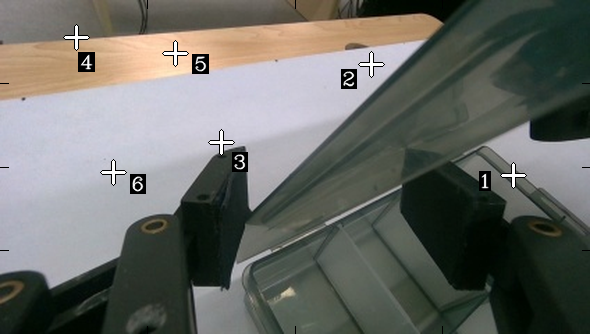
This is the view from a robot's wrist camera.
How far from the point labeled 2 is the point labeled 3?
21.1 centimetres.
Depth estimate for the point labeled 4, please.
131.4 centimetres.
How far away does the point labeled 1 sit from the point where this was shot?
20.9 centimetres.
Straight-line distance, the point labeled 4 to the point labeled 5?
138.8 centimetres.
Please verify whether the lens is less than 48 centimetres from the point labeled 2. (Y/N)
Y.
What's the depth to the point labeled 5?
30.4 centimetres.
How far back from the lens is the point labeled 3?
21.6 centimetres.
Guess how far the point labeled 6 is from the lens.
18.1 centimetres.
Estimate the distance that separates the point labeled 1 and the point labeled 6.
26.3 centimetres.
